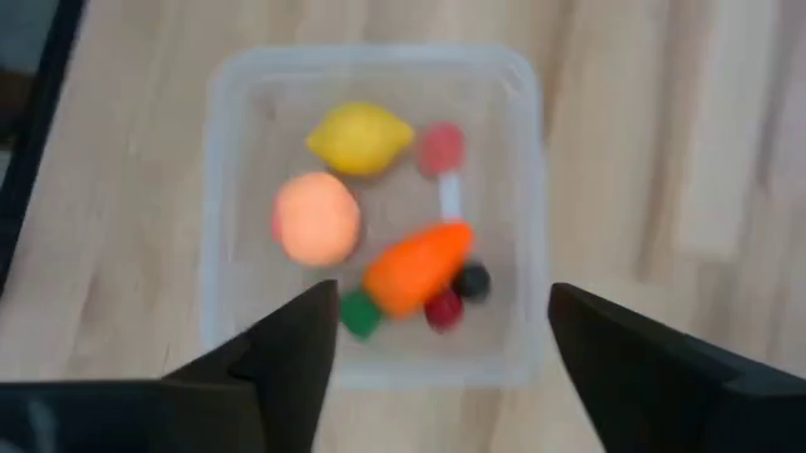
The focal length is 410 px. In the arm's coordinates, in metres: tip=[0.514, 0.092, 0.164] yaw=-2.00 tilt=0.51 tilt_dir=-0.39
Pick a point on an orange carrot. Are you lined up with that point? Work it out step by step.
Orange carrot: at (416, 268)
Spot straight below the gripper: (426, 296)
Offset right in the image ≈ -0.006 m
Offset up in the image ≈ 0.016 m
Image right, in the arm's axes = (cos(yaw), sin(yaw)) = (cos(-2.00), sin(-2.00)) = (-0.416, -0.909)
Image up, in the arm's axes = (-sin(yaw), cos(yaw)) = (0.909, -0.416)
Move = offset right × image right + offset up × image up = -0.006 × (-0.416, -0.909) + 0.016 × (0.909, -0.416) = (0.017, -0.001) m
Target = tip + move = (0.514, 0.092) + (0.017, -0.001) = (0.531, 0.091) m
Distance to move = √(0.017² + (-0.001)²) = 0.017 m
Lined up (within 0.02 m)? 0.017 < 0.02, so yes
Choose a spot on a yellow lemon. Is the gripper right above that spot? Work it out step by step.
Yellow lemon: at (359, 137)
Spot straight below the gripper: (426, 296)
Offset right in the image ≈ -0.037 m
Offset up in the image ≈ 0.089 m
Image right, in the arm's axes = (cos(yaw), sin(yaw)) = (cos(-2.00), sin(-2.00)) = (-0.416, -0.909)
Image up, in the arm's axes = (-sin(yaw), cos(yaw)) = (0.909, -0.416)
Move = offset right × image right + offset up × image up = -0.037 × (-0.416, -0.909) + 0.089 × (0.909, -0.416) = (0.096, -0.003) m
Target = tip + move = (0.514, 0.092) + (0.096, -0.003) = (0.610, 0.089) m
Distance to move = √(0.096² + (-0.003)²) = 0.096 m
Lined up (within 0.02 m)? 0.096 ≥ 0.02, so no
